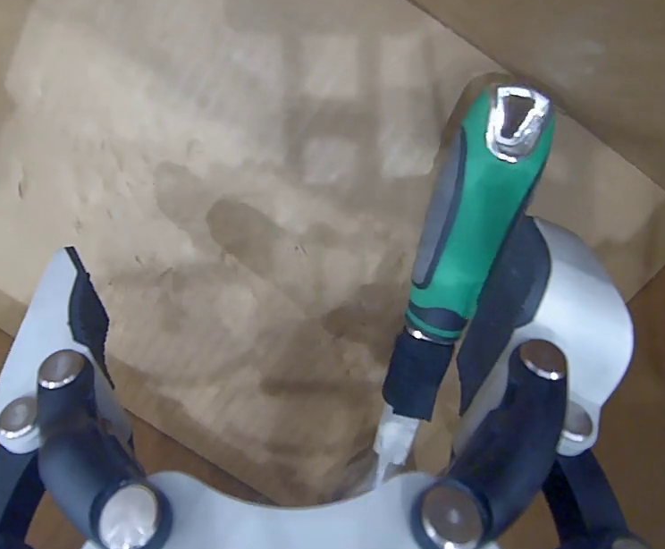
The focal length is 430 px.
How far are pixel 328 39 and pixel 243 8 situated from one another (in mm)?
36

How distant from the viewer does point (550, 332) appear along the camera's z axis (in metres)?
0.081

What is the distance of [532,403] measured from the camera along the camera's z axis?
0.240ft

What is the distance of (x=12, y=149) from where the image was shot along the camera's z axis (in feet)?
0.601

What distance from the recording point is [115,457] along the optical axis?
7.1 centimetres

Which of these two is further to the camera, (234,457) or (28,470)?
(234,457)

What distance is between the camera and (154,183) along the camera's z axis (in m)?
0.185

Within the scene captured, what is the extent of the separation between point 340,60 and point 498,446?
0.461 ft

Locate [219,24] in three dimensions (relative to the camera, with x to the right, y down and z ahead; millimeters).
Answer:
(-46, -98, 155)

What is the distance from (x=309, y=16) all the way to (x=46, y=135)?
130mm

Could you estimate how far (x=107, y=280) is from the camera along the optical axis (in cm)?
20.5

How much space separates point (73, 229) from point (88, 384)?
144 millimetres

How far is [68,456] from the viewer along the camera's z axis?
71 mm

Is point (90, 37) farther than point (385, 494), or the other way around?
point (90, 37)

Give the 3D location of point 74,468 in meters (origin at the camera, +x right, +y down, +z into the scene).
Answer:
(-0.040, 0.030, 0.069)

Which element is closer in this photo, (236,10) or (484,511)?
(484,511)

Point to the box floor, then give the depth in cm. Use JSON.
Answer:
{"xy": [200, 89], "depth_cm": 16.7}

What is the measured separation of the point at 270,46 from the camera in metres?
0.157

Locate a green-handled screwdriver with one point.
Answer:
(466, 216)
